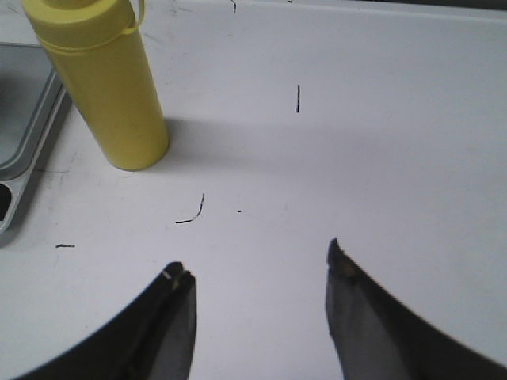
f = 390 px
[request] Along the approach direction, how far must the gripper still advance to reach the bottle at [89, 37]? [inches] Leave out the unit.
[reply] 6.0
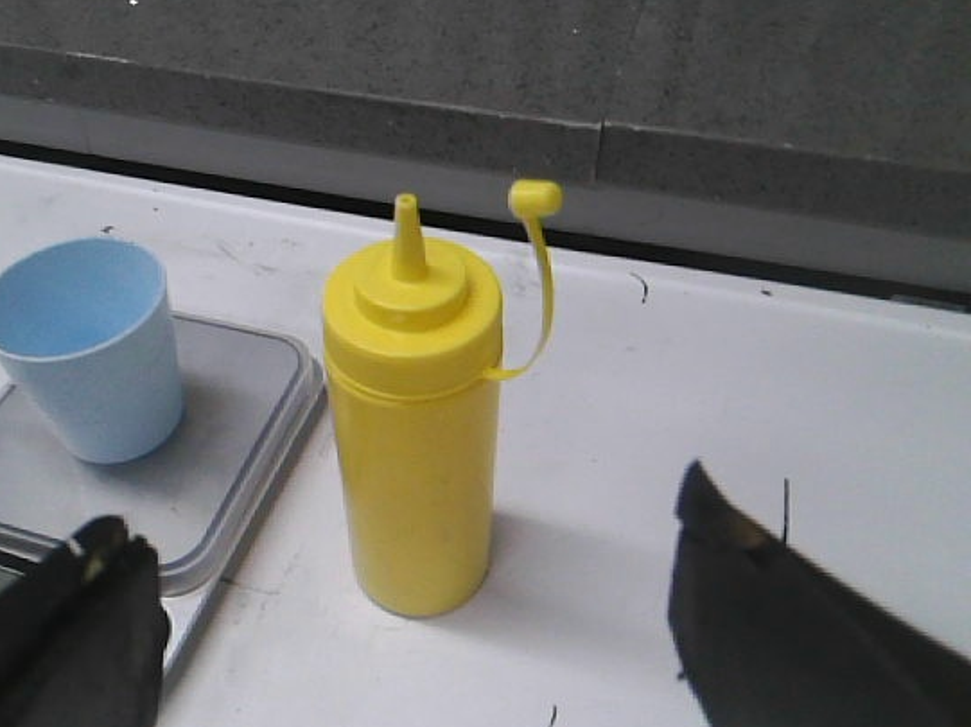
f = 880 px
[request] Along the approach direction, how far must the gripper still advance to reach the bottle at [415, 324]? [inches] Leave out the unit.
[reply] 6.5
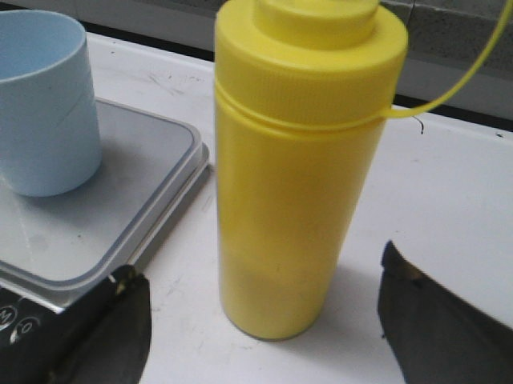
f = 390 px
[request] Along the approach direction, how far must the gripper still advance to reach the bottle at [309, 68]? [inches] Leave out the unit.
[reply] 0.6
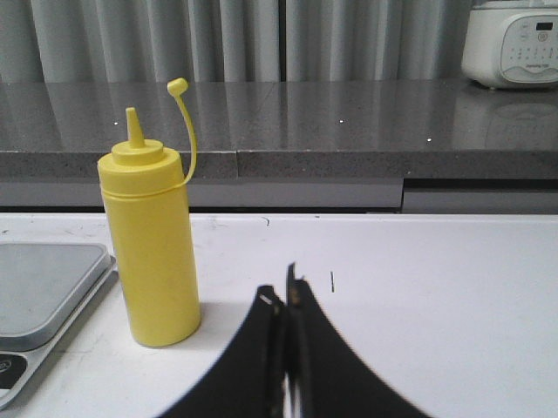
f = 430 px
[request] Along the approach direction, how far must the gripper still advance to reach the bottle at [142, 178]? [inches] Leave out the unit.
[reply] 7.8
